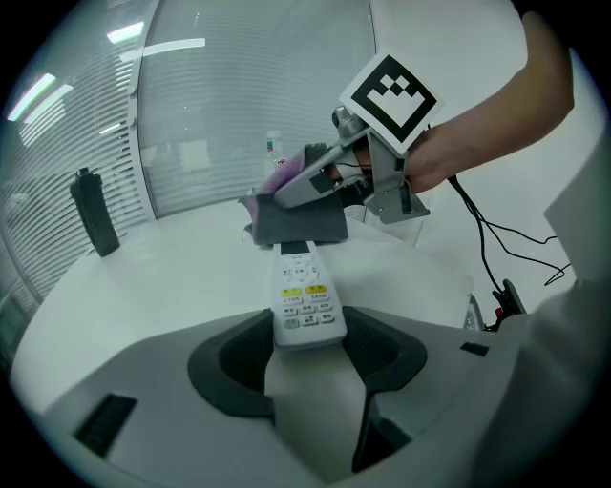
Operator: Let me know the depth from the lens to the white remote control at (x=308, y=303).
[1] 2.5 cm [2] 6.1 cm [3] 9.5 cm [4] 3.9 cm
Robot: 3
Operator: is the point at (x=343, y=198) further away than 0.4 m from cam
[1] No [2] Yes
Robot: 1
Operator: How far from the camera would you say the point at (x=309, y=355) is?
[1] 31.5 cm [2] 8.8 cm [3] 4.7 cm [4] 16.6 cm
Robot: 2
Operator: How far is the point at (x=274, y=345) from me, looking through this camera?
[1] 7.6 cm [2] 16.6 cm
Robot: 1
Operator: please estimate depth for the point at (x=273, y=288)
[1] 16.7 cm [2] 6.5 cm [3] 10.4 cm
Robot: 3
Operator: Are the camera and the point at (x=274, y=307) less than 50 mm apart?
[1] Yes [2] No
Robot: 2
